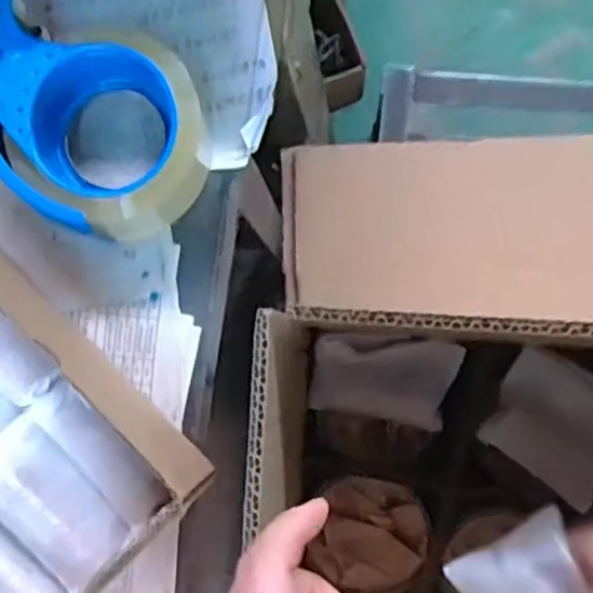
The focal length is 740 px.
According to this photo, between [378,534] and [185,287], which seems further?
[378,534]

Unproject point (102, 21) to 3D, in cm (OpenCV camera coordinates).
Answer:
(-11.7, -16.5, 44.6)

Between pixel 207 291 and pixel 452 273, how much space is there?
0.964ft

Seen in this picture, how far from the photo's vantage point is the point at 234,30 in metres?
0.440

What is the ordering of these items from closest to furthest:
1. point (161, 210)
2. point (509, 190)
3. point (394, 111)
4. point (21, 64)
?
point (21, 64) < point (161, 210) < point (509, 190) < point (394, 111)

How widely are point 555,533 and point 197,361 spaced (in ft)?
0.733

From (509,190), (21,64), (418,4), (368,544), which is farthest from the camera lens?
(418,4)

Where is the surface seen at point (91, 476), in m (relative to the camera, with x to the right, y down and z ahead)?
(-0.115, 0.101, 0.401)

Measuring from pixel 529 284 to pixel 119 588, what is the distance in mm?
424

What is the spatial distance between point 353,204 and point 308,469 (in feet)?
0.797

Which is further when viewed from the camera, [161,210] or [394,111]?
[394,111]

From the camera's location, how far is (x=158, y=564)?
415 mm

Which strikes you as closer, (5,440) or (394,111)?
(5,440)

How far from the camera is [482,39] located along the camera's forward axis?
3.989ft

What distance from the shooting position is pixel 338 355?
511 mm

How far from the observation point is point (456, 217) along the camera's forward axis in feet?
2.161

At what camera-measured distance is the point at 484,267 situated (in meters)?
0.656

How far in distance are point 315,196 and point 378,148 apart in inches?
2.66

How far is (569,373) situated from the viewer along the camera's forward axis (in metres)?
0.505

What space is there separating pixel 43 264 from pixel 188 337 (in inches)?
3.93

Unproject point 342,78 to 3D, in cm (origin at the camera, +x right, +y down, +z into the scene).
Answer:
(5.6, -26.9, 93.4)

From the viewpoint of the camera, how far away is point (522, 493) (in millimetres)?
515

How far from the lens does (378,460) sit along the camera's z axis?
535 millimetres
